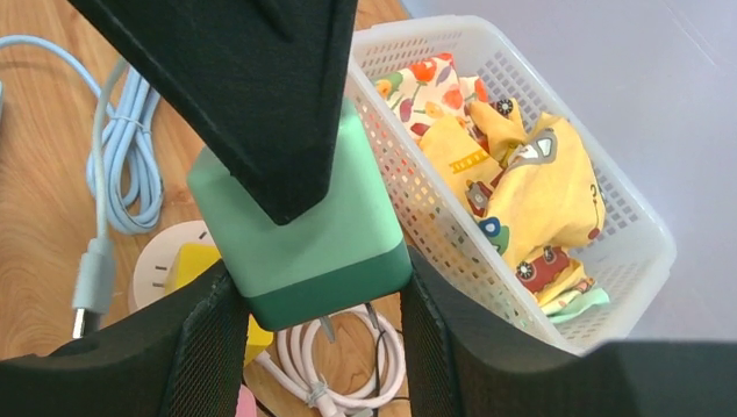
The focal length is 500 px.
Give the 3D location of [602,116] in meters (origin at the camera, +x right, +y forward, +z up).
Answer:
(0.268, 0.580, 0.106)

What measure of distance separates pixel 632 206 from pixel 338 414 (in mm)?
399

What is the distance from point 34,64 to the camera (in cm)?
40.1

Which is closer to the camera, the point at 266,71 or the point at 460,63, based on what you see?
the point at 266,71

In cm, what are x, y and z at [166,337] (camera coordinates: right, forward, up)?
(-3.3, 8.0, -2.1)

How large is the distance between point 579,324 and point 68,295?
0.406m

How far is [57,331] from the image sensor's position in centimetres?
31.7

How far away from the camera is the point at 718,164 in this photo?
19.88 inches

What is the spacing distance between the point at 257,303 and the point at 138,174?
317mm

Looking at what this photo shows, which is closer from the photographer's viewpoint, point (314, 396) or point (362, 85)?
point (314, 396)

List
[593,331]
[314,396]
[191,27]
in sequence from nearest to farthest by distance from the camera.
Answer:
1. [191,27]
2. [314,396]
3. [593,331]

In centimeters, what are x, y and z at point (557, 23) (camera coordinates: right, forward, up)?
(22.4, 59.5, 22.0)

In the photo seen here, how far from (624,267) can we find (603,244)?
0.045 m

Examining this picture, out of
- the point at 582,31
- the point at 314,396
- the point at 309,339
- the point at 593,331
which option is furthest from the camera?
the point at 582,31

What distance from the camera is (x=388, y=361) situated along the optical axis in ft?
1.386

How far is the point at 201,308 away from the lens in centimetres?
9.6

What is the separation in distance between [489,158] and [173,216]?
33.3 cm

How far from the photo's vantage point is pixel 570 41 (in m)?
0.589

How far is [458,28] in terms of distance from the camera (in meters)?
0.568

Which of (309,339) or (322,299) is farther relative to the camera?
(309,339)

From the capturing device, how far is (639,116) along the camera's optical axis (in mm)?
551

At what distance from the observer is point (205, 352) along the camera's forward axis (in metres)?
0.096

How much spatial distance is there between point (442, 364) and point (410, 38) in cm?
48.2
